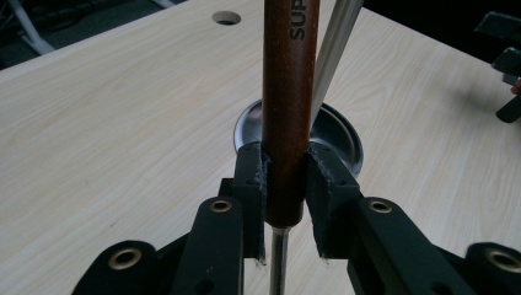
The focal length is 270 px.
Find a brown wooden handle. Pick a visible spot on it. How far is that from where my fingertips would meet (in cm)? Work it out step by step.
Where the fingertips would meet: at (283, 165), depth ≈ 11.4 cm
Brown wooden handle: at (290, 15), depth ≈ 8.1 cm
Forward = object depth - fingertip depth = 8.1 - 11.4 = -3.3 cm
Right of the fingertips ≈ 0.0 cm
Down from the fingertips ≈ -4.8 cm
Distance = √(forward² + right² + down²) = √((-3.3)² + 0.0² + (-4.8)²) = 5.8 cm
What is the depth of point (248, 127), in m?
0.305
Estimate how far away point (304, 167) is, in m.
0.096
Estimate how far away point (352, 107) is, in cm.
35.6
